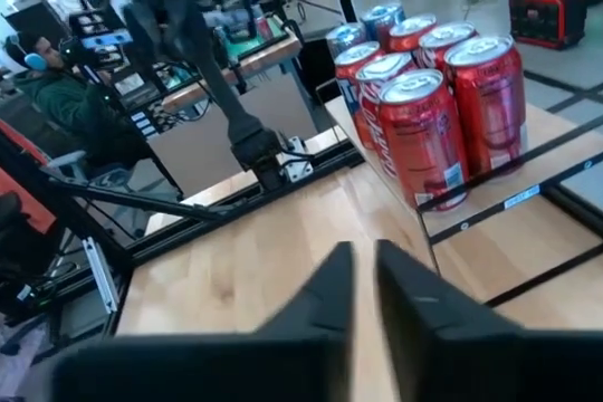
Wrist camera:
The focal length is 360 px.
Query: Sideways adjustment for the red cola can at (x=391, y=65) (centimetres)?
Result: 4.9 cm to the right
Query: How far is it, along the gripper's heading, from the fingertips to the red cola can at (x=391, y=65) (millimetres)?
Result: 266 mm
